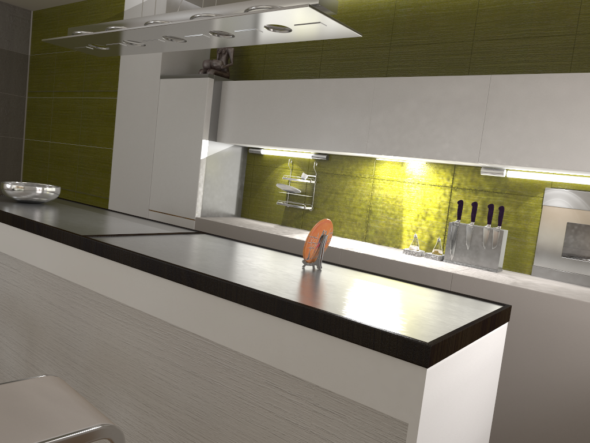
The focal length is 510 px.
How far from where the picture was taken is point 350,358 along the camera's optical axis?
1.27 metres

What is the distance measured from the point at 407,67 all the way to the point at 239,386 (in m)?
2.21

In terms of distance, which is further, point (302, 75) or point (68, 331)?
point (302, 75)

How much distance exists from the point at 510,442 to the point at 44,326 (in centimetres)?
234

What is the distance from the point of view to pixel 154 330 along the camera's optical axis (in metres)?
2.07

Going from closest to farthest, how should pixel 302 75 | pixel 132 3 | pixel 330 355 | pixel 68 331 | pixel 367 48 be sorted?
pixel 330 355 → pixel 68 331 → pixel 367 48 → pixel 302 75 → pixel 132 3

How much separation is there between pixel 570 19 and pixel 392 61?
0.99m

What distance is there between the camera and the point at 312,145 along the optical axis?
316cm

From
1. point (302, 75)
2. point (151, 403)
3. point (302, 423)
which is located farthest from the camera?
point (302, 75)

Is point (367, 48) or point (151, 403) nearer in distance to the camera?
point (151, 403)

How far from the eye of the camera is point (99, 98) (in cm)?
434

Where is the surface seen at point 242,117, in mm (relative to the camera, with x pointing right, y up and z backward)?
(-359, 715, -3514)

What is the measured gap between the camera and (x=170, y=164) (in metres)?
3.78

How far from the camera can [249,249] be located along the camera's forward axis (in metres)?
2.20

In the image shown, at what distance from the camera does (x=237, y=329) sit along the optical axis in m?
1.51

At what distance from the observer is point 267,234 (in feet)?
10.5

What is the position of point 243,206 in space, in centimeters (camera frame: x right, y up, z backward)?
(-40, 12, -397)

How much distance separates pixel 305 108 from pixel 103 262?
1715 mm

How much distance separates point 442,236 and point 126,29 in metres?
2.00

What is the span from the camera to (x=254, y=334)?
1.47m

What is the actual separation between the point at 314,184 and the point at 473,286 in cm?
144

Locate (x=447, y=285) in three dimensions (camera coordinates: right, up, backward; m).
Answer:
(0.75, -0.32, -2.51)
